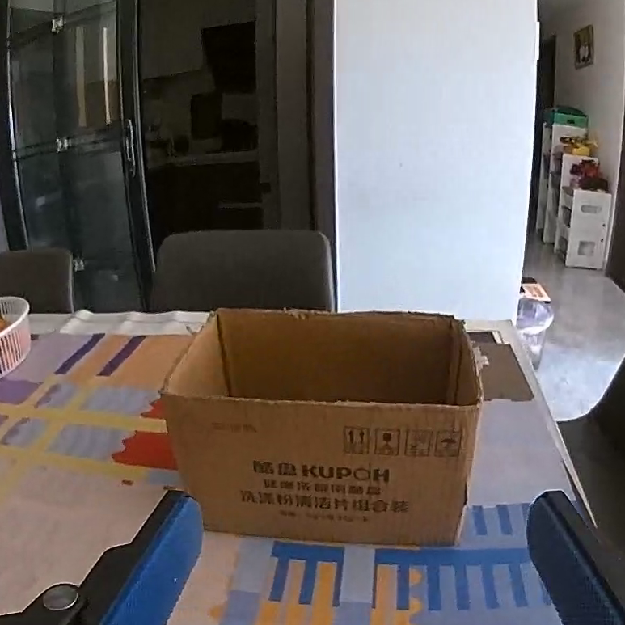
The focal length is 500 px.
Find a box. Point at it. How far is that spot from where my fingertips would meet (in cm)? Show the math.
Where the fingertips would meet: at (368, 494), depth ≈ 12.9 cm
Box: at (327, 427), depth ≈ 34.2 cm
Ahead = object depth - fingertip depth = 34.2 - 12.9 = 21.3 cm
Right of the fingertips ≈ -2.7 cm
Down from the fingertips ≈ 1.2 cm
Straight-line distance = √(ahead² + right² + down²) = √(21.3² + (-2.7)² + 1.2²) = 21.5 cm
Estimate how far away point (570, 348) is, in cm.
238.4
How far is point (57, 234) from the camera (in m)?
1.772
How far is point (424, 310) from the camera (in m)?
1.651
